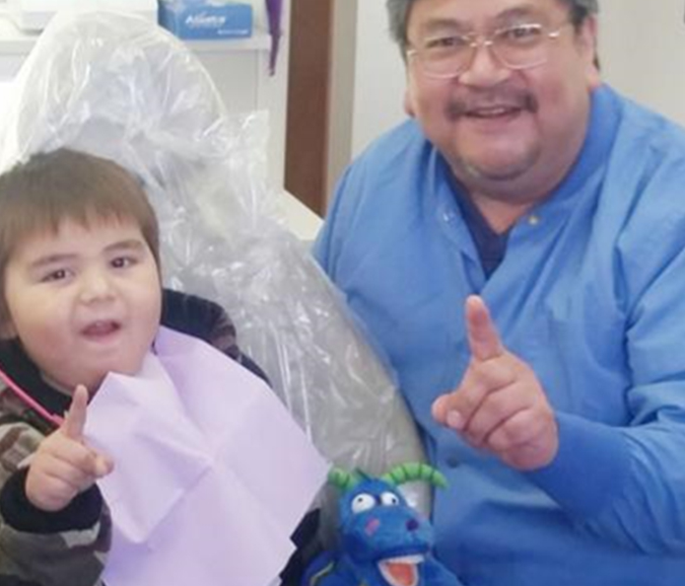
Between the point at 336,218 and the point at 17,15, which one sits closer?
the point at 336,218

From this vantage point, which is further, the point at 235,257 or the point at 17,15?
the point at 17,15

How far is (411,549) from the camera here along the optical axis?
1466 mm

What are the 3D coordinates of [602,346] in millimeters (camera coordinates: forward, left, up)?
(1591, -265, -55)

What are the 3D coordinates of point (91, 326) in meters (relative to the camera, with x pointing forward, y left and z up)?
(1.46, 0.23, -0.03)

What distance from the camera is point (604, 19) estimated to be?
295 cm

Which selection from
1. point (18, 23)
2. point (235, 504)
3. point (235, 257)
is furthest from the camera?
point (18, 23)

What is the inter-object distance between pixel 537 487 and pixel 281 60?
1271 mm

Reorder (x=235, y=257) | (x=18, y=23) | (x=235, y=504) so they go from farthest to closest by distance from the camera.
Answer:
(x=18, y=23) > (x=235, y=257) > (x=235, y=504)

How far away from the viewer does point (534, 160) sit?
5.44ft

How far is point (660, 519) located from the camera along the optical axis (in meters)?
1.46

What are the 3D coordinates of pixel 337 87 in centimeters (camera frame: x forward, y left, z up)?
(360, 1, 47)

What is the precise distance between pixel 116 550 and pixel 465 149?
573 millimetres

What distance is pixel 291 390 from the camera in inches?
67.7

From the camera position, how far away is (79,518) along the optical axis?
1.29 m

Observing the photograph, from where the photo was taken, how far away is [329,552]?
1.57 meters

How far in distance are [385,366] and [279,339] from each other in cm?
12

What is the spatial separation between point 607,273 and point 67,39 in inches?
25.1

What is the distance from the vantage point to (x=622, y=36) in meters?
2.90

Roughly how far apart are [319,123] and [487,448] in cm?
249

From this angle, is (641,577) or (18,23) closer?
(641,577)

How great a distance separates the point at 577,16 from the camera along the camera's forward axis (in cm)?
168

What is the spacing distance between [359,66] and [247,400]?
199cm
